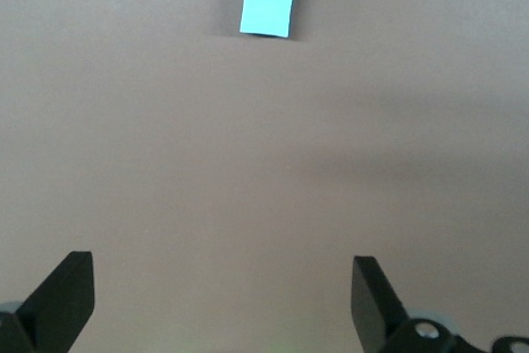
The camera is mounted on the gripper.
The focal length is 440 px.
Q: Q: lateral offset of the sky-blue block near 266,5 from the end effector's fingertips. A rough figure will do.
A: right 3 cm
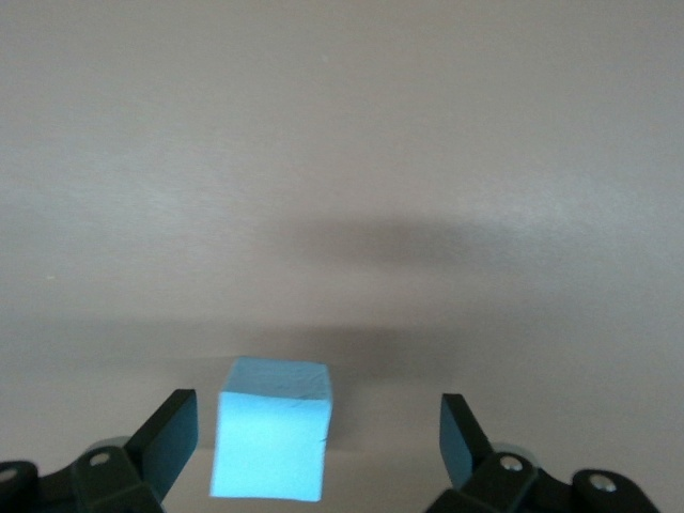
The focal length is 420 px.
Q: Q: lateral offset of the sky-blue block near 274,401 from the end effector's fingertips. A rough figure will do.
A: left 3 cm
